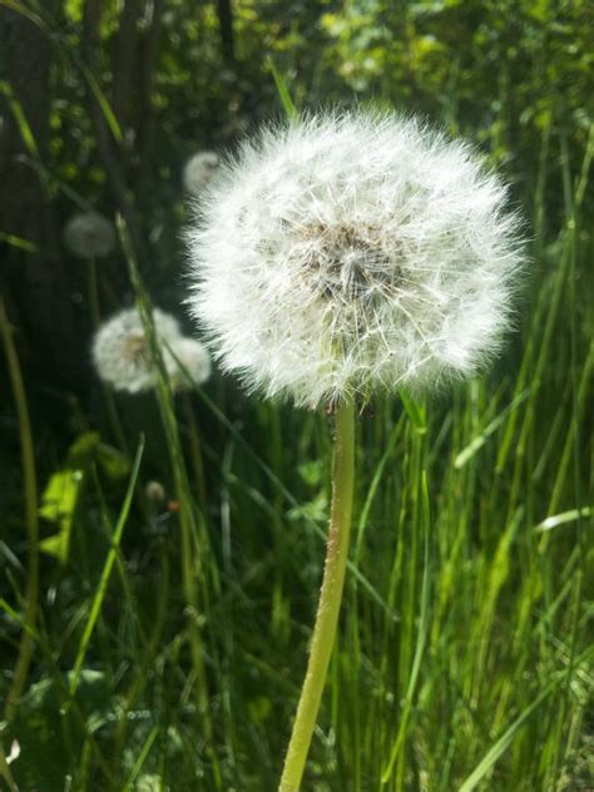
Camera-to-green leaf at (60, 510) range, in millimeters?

Looks like 666 mm.

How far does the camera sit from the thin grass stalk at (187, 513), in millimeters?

I'd say 531 mm.

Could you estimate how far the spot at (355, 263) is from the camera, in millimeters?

Somewhere near 453 mm.

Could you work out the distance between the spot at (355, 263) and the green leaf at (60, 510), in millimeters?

Roughly 261 mm in a straight line.

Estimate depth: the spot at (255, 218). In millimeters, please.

Roughly 477 mm.

